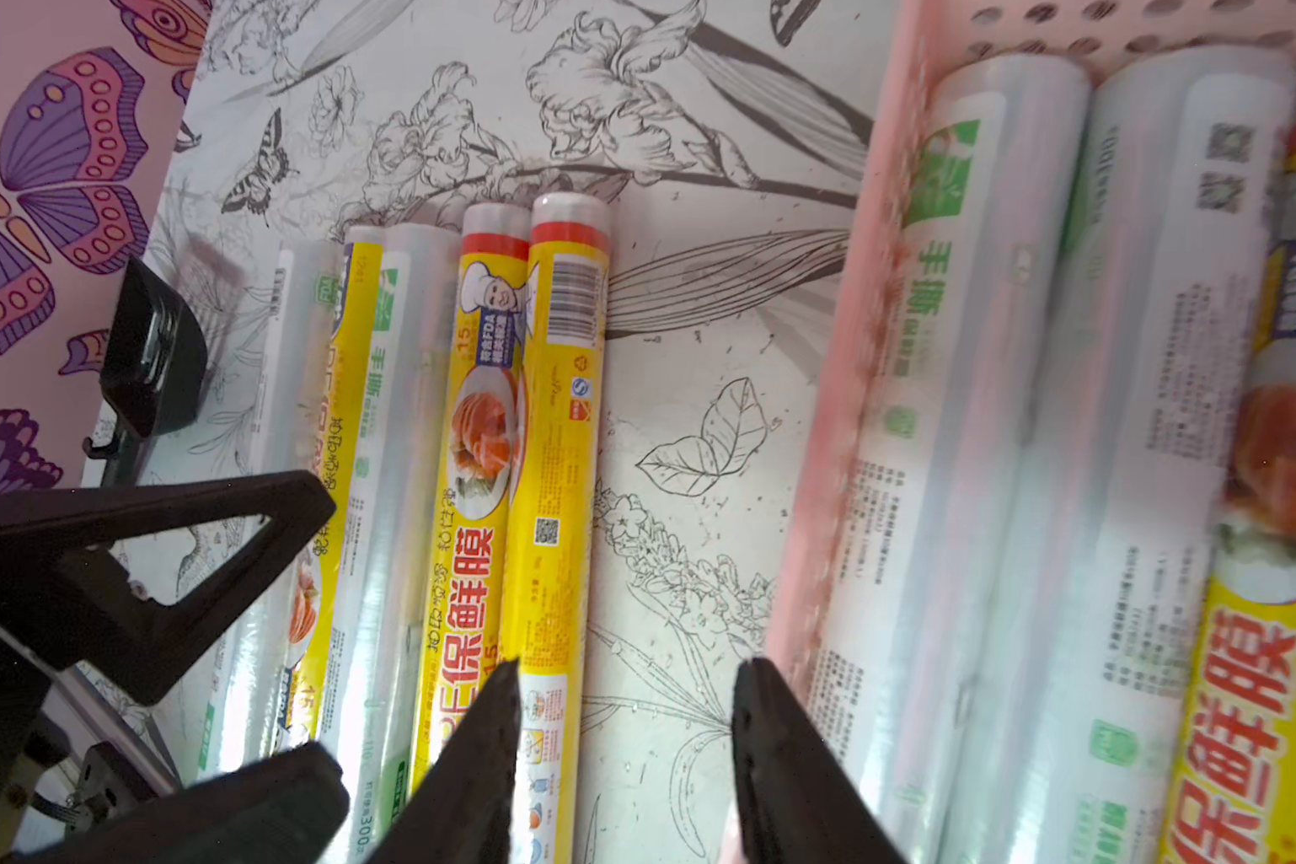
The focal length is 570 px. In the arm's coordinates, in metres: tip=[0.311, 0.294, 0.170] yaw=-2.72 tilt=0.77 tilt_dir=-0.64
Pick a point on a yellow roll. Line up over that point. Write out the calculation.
Yellow roll: pixel (562, 446)
Where the gripper would land: (796, 576)
Offset right in the image ≈ -0.093 m
Offset up in the image ≈ 0.050 m
Image right, in the arm's axes = (cos(yaw), sin(yaw)) = (cos(-2.72), sin(-2.72)) = (-0.912, -0.409)
Image up, in the arm's axes = (-sin(yaw), cos(yaw)) = (0.409, -0.912)
Move = offset right * image right + offset up * image up = -0.093 * (-0.912, -0.409) + 0.050 * (0.409, -0.912) = (0.105, -0.008) m
New position = tip + move = (0.311, 0.294) + (0.105, -0.008) = (0.416, 0.286) m
Distance to move = sqrt(0.105^2 + (-0.008)^2) = 0.105 m
Already lined up (within 0.02 m)? 0.105 >= 0.02, so no
